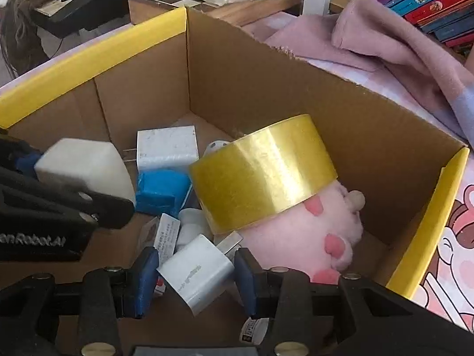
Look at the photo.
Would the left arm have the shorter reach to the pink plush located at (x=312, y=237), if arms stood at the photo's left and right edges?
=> no
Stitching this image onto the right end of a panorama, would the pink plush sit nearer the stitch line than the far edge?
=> no
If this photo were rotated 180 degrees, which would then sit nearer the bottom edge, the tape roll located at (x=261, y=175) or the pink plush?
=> the tape roll
